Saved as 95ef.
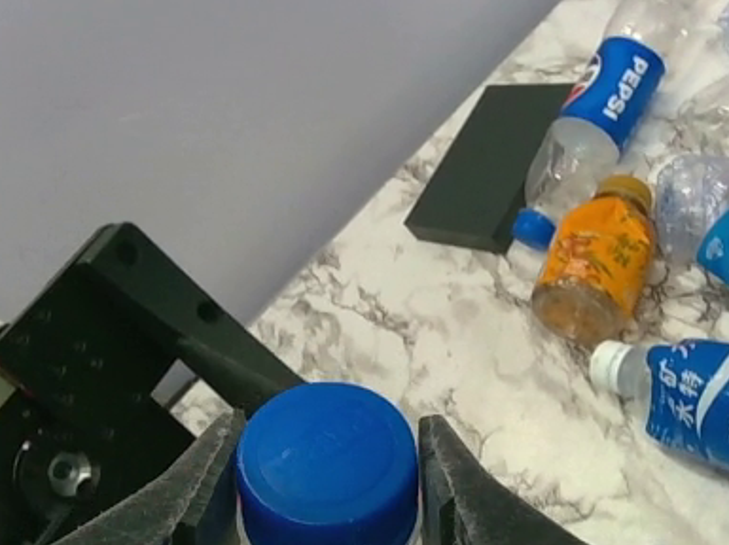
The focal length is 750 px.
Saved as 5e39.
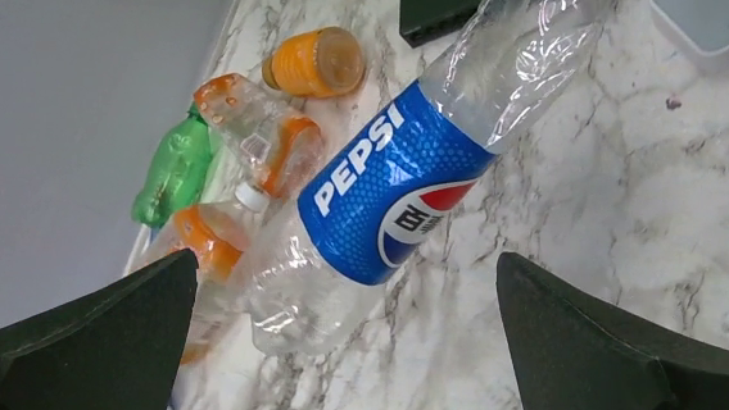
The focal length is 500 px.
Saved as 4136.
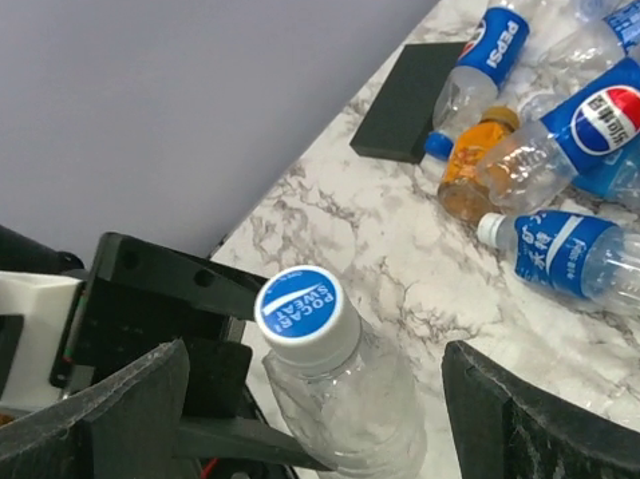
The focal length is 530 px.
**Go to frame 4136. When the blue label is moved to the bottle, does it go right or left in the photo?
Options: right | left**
left

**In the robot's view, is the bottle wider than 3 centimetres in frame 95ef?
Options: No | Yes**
Yes

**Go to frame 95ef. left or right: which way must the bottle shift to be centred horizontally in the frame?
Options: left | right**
left

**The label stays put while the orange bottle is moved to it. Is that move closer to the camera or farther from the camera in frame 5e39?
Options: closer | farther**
closer

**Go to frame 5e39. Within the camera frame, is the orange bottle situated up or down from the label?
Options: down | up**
up

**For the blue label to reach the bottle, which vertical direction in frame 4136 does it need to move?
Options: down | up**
down

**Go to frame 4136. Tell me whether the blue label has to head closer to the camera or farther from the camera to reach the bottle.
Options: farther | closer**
closer

